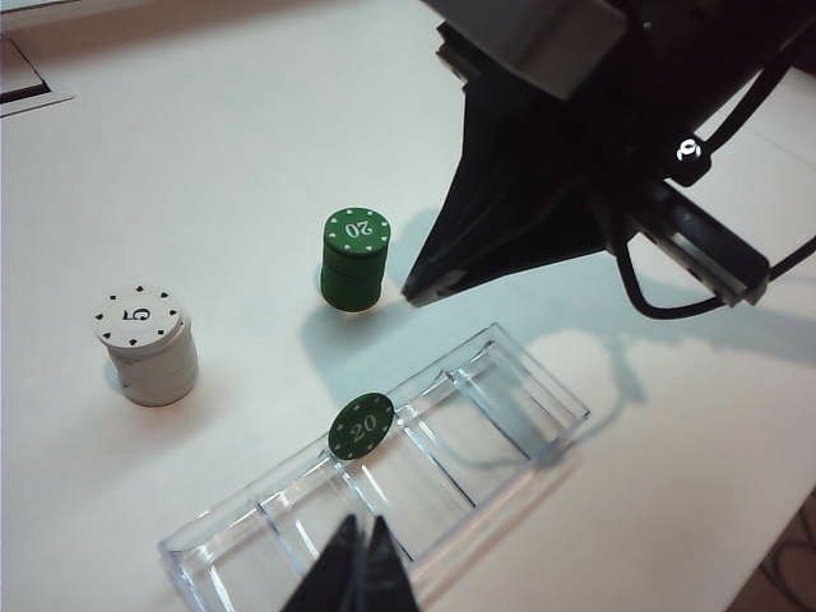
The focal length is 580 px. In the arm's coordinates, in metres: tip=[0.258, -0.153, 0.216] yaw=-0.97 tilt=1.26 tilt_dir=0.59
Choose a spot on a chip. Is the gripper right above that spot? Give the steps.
Chip: at (360, 426)
Where the gripper would land: below the picture
Error right in the picture: about -0.013 m
Error up in the picture: about 0.114 m
Picture right, in the arm's axes = (cos(yaw), sin(yaw)) = (cos(-0.97), sin(-0.97)) = (0.565, -0.825)
Picture up, in the arm's axes = (-sin(yaw), cos(yaw)) = (0.825, 0.565)
Move = error right * picture right + error up * picture up = -0.013 * (0.565, -0.825) + 0.114 * (0.825, 0.565) = (0.087, 0.075) m
Target = tip + move = (0.258, -0.153) + (0.087, 0.075) = (0.345, -0.078) m
Length of the move = sqrt(0.087^2 + 0.075^2) = 0.115 m
Lined up (within 0.02 m)? 0.115 >= 0.02, so no
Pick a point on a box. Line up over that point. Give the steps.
Box: at (510, 397)
Where the gripper would land: below the picture
Error right in the picture: about 0.070 m
Error up in the picture: about 0.156 m
Picture right, in the arm's axes = (cos(yaw), sin(yaw)) = (cos(-0.97), sin(-0.97)) = (0.565, -0.825)
Picture up, in the arm's axes = (-sin(yaw), cos(yaw)) = (0.825, 0.565)
Move = error right * picture right + error up * picture up = 0.070 * (0.565, -0.825) + 0.156 * (0.825, 0.565) = (0.168, 0.030) m
Target = tip + move = (0.258, -0.153) + (0.168, 0.030) = (0.426, -0.123) m
Length of the move = sqrt(0.168^2 + 0.030^2) = 0.171 m
Lined up already (within 0.02 m)? 0.171 >= 0.02, so no
